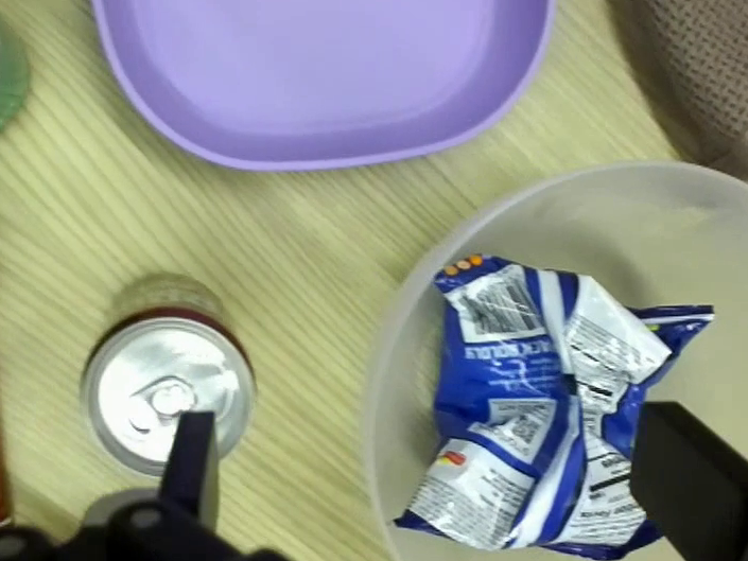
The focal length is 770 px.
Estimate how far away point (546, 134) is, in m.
0.354
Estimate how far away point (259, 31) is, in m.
0.324
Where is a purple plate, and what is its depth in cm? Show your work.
Pixel: (295, 73)
Edge pixels: (116, 73), (533, 73)
Apparent span = 533 - 116 = 417 px
True span ~ 16.8 cm
Distance = focal length * true span / apparent span = 770 * 16.8 / 417 = 31.0 cm
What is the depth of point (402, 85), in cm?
33.7
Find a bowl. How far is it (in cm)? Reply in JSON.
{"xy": [658, 227], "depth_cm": 33.4}
